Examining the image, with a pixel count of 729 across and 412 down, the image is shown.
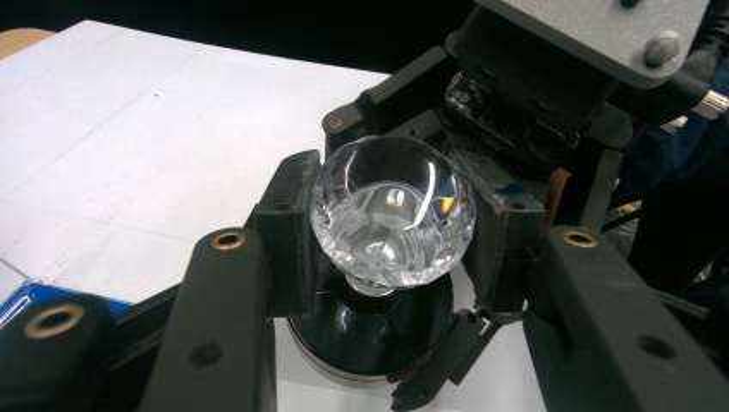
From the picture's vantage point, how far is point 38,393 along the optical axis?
0.05 meters

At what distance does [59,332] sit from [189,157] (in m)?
0.26

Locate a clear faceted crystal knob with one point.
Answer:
(392, 212)

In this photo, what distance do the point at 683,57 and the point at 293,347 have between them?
18.6 cm

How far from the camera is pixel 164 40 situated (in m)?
0.44

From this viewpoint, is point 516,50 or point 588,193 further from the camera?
point 588,193

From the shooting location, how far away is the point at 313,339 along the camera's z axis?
106 mm

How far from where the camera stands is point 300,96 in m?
0.38

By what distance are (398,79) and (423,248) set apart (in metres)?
0.08

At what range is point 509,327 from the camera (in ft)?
0.70

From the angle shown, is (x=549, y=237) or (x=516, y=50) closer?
(x=549, y=237)

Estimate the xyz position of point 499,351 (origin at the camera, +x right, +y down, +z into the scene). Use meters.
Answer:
(0.073, 0.079, 0.202)

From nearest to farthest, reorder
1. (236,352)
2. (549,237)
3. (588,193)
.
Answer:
(236,352) → (549,237) → (588,193)

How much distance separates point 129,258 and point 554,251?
23.1 cm

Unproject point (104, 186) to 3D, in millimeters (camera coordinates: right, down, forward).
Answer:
(-182, -14, 259)

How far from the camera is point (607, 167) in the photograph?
0.414 ft

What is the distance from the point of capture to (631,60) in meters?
0.08

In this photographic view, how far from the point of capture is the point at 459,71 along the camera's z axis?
0.14 metres
